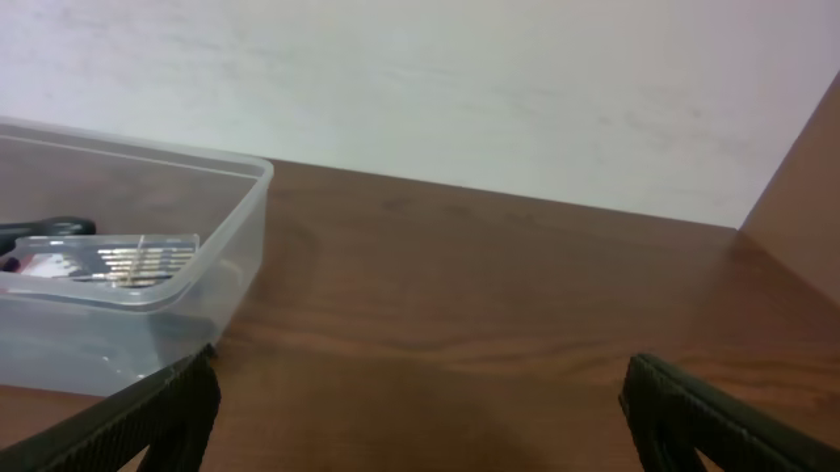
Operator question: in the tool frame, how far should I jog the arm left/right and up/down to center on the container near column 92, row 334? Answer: left 17.2 cm; down 7.0 cm
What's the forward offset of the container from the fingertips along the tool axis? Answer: about 10.8 cm
